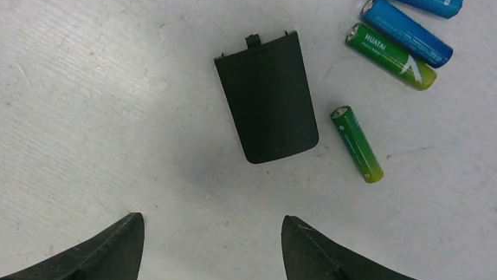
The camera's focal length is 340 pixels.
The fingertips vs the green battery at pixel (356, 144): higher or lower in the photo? lower
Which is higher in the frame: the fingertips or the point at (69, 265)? the fingertips
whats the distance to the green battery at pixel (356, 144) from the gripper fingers 8.1cm
